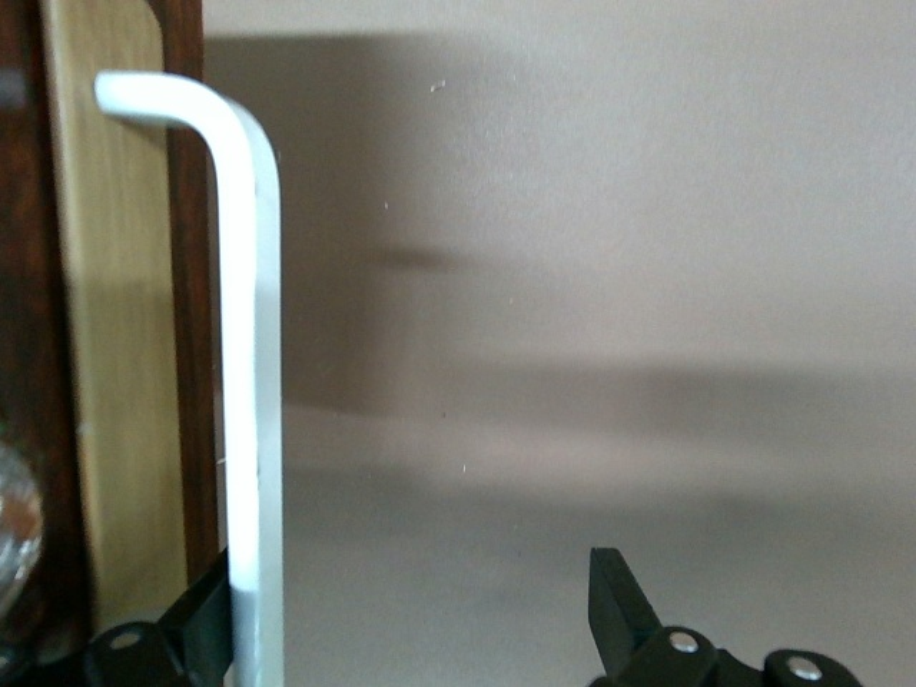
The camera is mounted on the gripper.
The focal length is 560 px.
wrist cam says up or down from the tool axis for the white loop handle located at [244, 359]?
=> up
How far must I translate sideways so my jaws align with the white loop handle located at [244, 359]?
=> left 3.2 cm
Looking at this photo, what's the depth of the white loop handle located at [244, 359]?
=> 10.8 cm
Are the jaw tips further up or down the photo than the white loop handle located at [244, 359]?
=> down
